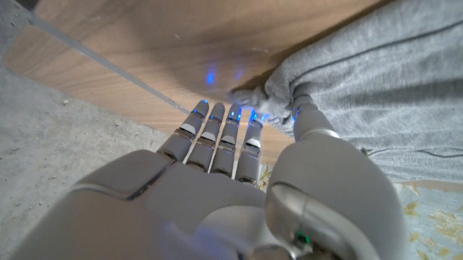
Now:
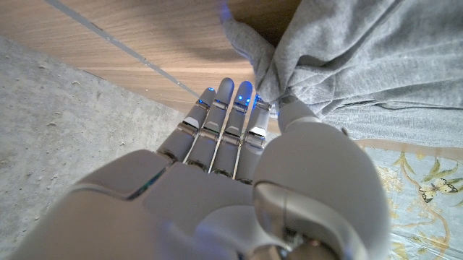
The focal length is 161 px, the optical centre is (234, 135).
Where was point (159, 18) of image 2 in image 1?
[222, 94]
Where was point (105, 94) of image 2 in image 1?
[156, 141]
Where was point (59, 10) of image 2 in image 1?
[150, 92]
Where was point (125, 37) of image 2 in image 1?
[190, 105]
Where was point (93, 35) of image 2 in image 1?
[166, 104]
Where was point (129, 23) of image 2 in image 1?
[197, 97]
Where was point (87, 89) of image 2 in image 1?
[144, 139]
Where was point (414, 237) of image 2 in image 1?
out of view
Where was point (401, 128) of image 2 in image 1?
[460, 171]
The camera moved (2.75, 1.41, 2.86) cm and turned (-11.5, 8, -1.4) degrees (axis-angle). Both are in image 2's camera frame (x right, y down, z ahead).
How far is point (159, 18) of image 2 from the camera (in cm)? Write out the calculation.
Same point in image 1: (222, 94)
Lens distortion: small, but non-square pixels can throw off triangulation
Depth ≈ 13.7 cm
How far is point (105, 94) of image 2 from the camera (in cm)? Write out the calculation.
Same point in image 1: (156, 141)
Lens distortion: small
Corrected for the turn = (156, 141) rotated by (11.5, -8, 1.4) degrees = (125, 105)
Shift in x = 125 - 105 = 20 px
Pixels from centre = 125 - 234 = -109 px
Depth = (focal length · move right - pixels from centre · move ahead) / shift = (161 · 2.75 - (-109) · 2.86) / 20 = (442.75 - (-311.74)) / 20 = 754.49 / 20 = 37.7 cm
